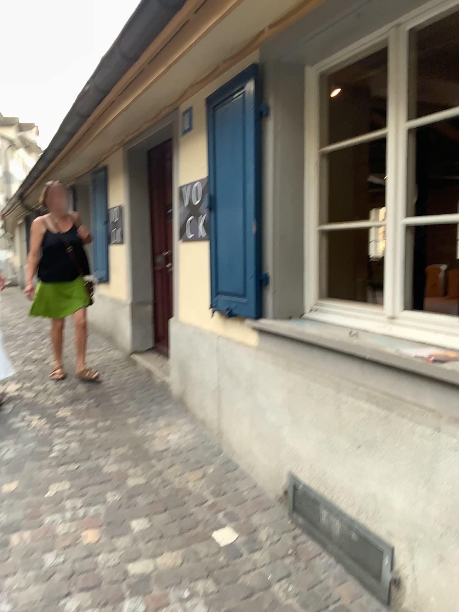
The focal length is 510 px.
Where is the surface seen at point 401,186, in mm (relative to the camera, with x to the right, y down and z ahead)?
(681, -469, 2033)

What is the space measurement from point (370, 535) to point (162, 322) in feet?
9.99

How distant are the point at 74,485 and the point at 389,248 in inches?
79.4

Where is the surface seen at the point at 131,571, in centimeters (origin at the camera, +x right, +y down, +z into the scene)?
(-40, 109, 208)

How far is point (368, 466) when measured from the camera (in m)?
1.88

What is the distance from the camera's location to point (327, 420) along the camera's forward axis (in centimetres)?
210

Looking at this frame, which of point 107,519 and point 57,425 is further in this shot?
point 57,425

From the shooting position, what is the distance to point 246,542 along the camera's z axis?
2.26 meters

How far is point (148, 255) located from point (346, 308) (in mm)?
2721

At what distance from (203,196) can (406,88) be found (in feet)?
4.83

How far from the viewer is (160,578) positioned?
205 centimetres

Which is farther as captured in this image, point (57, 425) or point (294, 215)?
point (57, 425)

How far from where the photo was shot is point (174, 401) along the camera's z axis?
3865 mm

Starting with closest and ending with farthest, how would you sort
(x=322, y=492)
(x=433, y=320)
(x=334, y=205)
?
(x=433, y=320)
(x=322, y=492)
(x=334, y=205)

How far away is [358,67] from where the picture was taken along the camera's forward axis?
2361 millimetres

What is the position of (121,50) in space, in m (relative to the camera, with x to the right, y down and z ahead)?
(-0.65, -1.51, 3.04)

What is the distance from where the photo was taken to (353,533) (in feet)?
6.52

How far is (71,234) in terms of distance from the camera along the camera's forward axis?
14.2 feet

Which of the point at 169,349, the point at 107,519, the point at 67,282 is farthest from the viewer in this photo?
the point at 67,282

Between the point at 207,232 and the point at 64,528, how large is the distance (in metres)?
1.81

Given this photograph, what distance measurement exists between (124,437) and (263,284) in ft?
4.90

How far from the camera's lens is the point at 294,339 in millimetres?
2316
